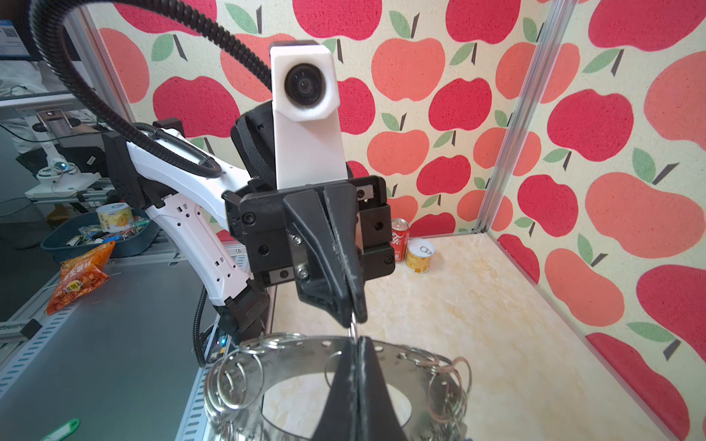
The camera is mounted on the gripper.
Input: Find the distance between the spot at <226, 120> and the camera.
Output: approx. 61.1 cm
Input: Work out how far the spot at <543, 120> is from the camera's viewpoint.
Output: approx. 67.7 cm
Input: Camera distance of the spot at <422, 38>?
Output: approx. 58.5 cm
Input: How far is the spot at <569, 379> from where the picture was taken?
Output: approx. 50.3 cm
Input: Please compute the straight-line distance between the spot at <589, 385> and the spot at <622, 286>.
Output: approx. 20.4 cm
